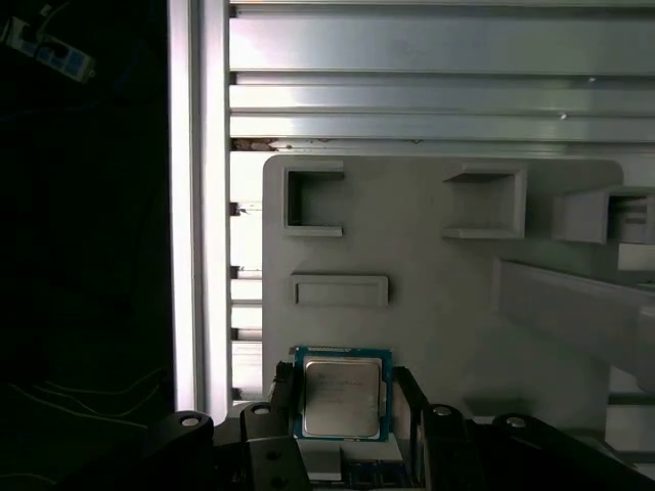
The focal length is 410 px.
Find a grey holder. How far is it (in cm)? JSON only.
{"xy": [487, 189], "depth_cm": 24.1}
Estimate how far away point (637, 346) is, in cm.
12.3
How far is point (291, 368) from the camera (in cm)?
15.4
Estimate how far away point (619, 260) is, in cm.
25.2
